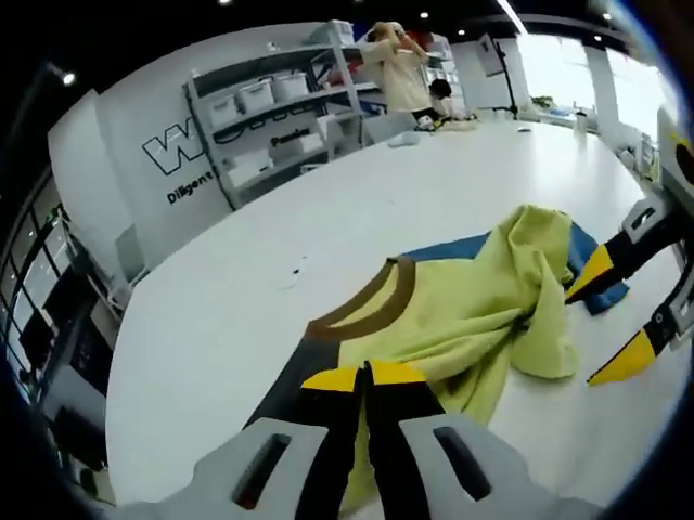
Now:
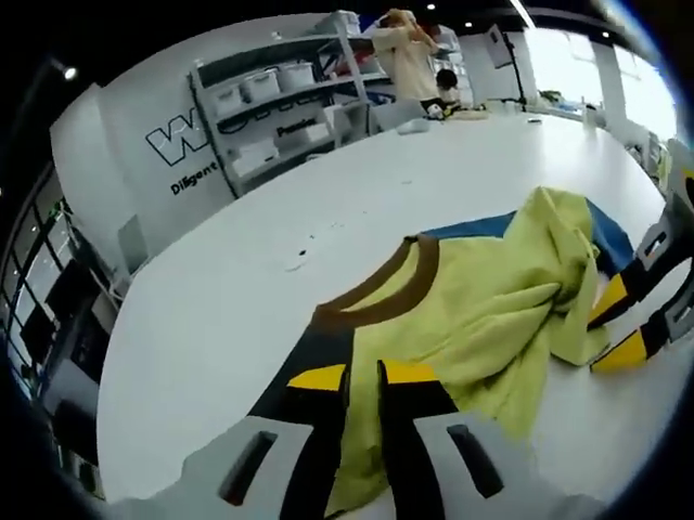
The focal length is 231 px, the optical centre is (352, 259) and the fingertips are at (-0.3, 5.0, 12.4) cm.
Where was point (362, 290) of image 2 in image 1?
[348, 308]
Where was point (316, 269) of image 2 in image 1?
[307, 287]
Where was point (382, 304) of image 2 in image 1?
[364, 321]
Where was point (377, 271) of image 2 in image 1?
[361, 291]
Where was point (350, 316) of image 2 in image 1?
[337, 331]
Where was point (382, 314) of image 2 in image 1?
[363, 330]
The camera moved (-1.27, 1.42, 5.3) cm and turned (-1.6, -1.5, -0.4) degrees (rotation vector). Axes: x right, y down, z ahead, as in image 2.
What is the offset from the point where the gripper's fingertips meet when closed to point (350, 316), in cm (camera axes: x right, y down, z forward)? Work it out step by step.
In image 1: (337, 331)
Lens distortion: too large to triangulate
Depth by eye ≈ 18.1 cm
Right of the camera = (x − centre x) × depth / focal length = (350 − 352) × 18.1 / 231 = -0.2 cm
Down from the camera = (y − centre y) × depth / focal length = (316 − 259) × 18.1 / 231 = 4.5 cm
From the fingertips = (right, down, depth) − fingertips = (-0.2, 4.5, 18.1) − (-0.3, 5.0, 12.4) = (0.1, -0.5, 5.7) cm
Between the fingers? no
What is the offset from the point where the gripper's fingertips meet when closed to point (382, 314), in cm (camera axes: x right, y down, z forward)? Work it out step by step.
In image 1: (363, 330)
Lens distortion: too large to triangulate
Depth by eye ≈ 17.1 cm
Right of the camera ≈ 2.3 cm
Down from the camera ≈ 4.2 cm
From the fingertips = (right, down, depth) − fingertips = (2.3, 4.2, 17.1) − (-0.3, 5.0, 12.4) = (2.6, -0.8, 4.7) cm
Between the fingers? no
